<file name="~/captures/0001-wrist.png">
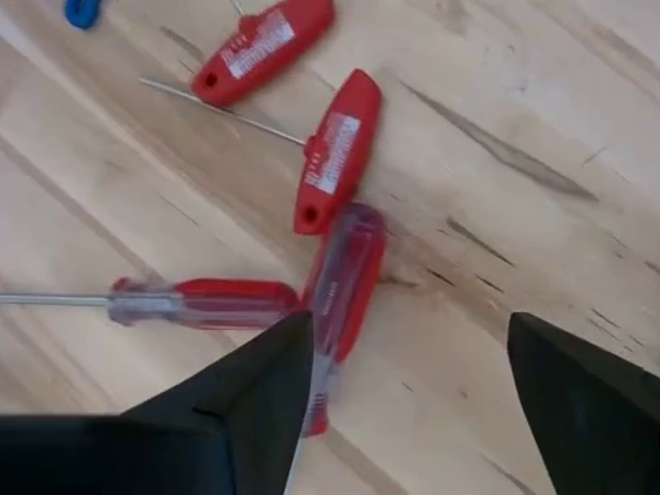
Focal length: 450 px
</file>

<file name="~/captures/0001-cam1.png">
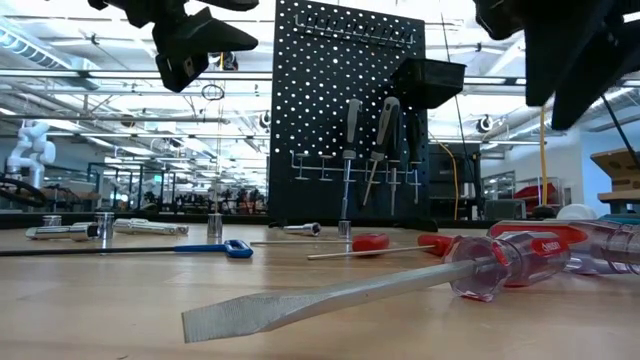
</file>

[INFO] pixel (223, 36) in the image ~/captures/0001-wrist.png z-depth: 9 in
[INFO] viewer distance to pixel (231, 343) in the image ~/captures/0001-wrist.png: 9 in
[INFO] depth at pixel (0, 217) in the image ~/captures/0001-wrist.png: 10 in
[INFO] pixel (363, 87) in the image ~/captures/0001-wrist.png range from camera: 8 in
